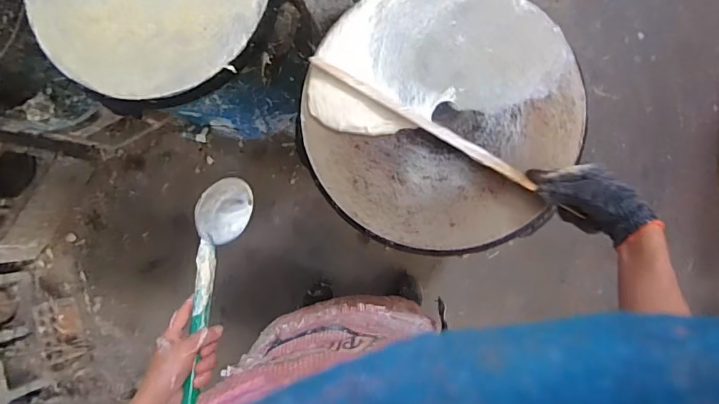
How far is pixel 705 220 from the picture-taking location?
4.549 feet

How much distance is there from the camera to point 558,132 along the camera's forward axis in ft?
2.009

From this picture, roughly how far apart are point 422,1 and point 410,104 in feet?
0.504

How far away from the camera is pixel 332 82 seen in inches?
25.17

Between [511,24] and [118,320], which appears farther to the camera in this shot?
[118,320]

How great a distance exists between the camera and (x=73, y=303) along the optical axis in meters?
1.582

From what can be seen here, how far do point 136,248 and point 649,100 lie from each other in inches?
68.06

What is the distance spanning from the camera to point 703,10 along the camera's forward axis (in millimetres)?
1444

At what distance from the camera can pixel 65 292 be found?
165.9 centimetres

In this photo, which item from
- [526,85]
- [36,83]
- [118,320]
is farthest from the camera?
[118,320]

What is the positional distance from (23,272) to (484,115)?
65.48 inches

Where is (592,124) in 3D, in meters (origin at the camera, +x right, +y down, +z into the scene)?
(0.743, -0.246, 1.439)

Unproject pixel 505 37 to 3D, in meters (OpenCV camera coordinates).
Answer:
(0.201, -0.227, 0.624)

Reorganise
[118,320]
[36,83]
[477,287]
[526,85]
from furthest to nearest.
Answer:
[118,320] > [477,287] > [36,83] > [526,85]

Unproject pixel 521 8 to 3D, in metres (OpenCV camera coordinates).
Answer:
(0.225, -0.269, 0.627)

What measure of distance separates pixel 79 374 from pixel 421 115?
158.1 cm

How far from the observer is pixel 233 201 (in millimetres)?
682

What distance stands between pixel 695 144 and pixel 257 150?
1.399m

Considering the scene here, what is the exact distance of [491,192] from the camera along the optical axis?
0.616 metres

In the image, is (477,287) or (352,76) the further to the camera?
(477,287)

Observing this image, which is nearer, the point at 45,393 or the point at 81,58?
the point at 81,58

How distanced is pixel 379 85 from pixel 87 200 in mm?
1391

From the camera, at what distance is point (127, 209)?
1.588m
